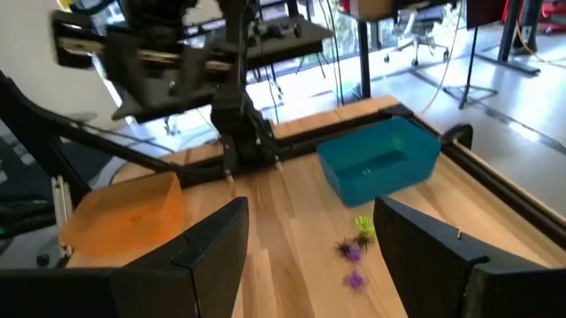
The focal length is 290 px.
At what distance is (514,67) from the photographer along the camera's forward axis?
2688mm

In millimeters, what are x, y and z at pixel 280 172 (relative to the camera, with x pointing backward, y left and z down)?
(-605, 17, 29)

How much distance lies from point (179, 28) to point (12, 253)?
7.841 ft

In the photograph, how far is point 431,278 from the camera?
71mm

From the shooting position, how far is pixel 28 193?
136.8 cm

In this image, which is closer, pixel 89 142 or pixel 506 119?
pixel 89 142

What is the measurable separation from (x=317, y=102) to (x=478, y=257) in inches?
113.13

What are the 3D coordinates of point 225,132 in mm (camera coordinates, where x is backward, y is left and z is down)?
(-585, 129, -53)

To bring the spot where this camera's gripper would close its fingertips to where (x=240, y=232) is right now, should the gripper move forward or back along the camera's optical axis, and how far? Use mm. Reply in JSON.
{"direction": "back", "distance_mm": 20}

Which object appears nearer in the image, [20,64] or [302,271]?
[302,271]

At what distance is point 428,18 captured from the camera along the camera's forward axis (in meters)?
3.05

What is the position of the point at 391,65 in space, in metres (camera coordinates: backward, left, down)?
(-3.324, -1.192, -1.081)

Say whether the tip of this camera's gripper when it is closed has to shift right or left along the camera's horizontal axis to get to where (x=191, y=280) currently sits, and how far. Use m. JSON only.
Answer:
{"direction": "left", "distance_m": 0.030}

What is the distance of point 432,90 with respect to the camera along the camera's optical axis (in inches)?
104.09

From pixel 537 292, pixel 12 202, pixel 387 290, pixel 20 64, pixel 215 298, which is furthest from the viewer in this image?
pixel 20 64

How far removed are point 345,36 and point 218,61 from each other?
322.4 centimetres

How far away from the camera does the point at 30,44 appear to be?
2644 mm

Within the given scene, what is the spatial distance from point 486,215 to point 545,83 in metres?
2.78

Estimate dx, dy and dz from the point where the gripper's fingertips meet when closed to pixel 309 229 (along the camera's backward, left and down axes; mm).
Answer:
(-353, -22, 95)

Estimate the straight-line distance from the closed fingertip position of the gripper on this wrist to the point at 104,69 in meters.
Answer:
0.29

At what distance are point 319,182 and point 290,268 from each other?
0.622 feet

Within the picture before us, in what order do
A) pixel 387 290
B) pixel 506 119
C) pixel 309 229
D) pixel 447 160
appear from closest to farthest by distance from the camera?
pixel 387 290, pixel 309 229, pixel 447 160, pixel 506 119

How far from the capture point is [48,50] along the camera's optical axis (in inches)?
106.63

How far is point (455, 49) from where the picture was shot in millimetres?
3171

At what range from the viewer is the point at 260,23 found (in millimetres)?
1163

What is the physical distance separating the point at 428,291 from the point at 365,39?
8.646ft

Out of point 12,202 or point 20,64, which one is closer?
point 12,202
